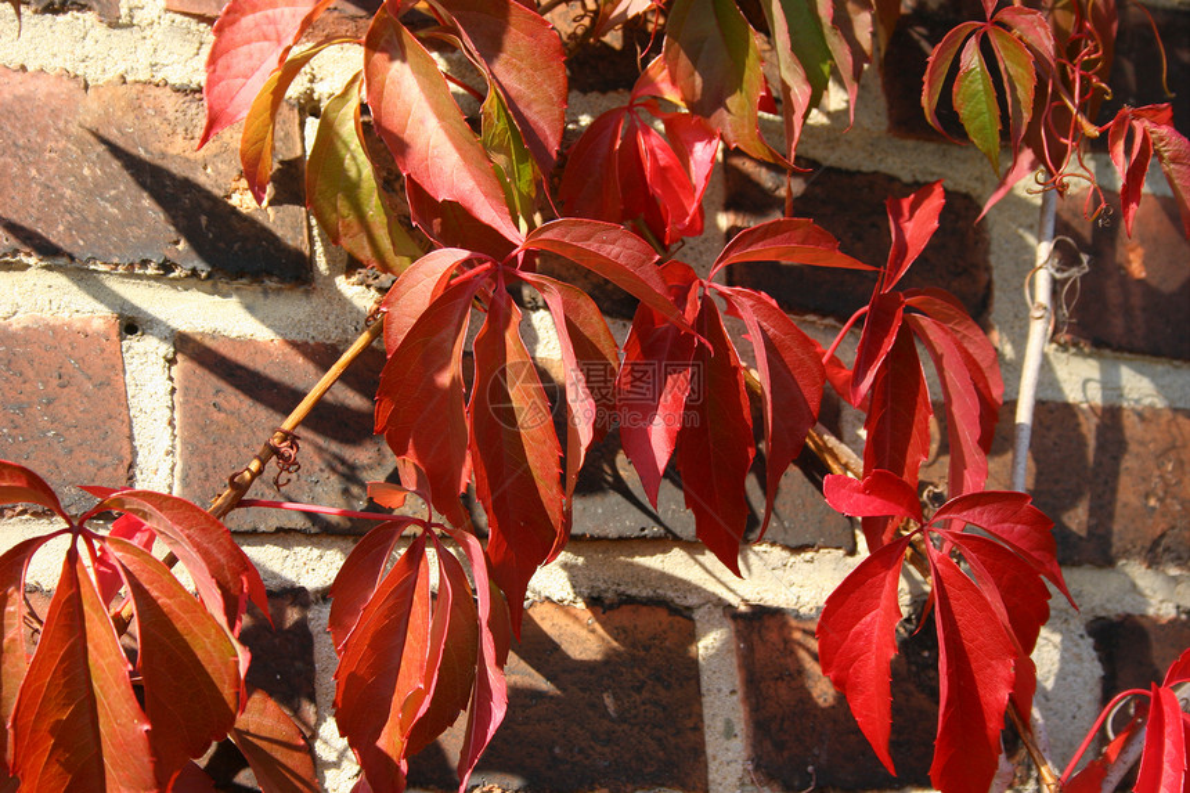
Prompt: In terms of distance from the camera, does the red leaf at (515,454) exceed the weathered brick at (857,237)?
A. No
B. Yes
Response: A.

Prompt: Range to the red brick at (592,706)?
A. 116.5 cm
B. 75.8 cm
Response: B.

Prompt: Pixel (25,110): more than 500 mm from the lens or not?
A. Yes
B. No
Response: A.

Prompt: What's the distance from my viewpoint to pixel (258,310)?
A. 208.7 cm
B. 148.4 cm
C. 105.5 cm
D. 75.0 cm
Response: D.

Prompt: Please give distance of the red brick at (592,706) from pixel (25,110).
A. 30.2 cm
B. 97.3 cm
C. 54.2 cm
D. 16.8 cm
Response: C.

